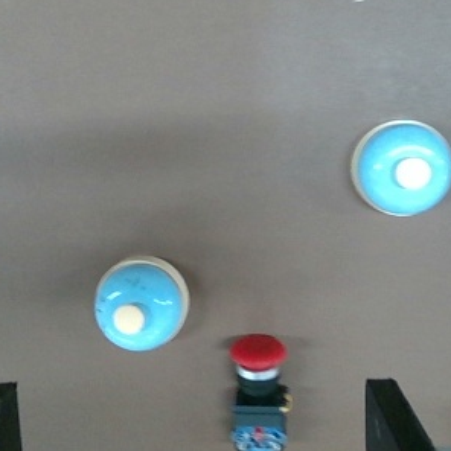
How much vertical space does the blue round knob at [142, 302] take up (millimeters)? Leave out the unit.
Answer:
43
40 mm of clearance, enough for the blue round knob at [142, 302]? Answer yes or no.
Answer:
no
